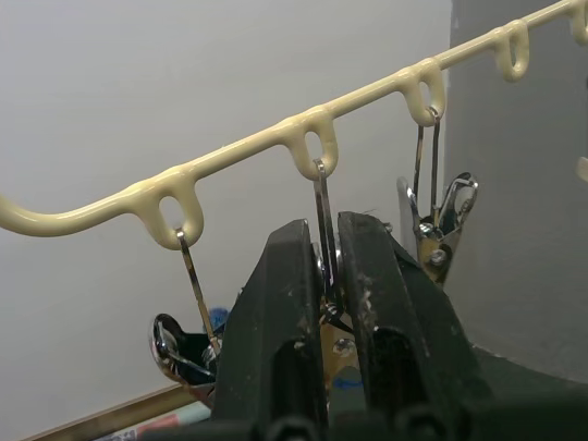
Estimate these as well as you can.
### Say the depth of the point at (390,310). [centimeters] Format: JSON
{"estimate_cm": 6.8}

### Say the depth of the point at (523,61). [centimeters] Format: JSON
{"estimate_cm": 14.1}

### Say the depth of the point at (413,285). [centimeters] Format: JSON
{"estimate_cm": 7.5}

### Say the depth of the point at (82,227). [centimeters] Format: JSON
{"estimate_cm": 11.1}

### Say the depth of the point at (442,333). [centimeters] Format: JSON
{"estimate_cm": 6.7}

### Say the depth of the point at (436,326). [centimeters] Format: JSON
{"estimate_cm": 6.8}

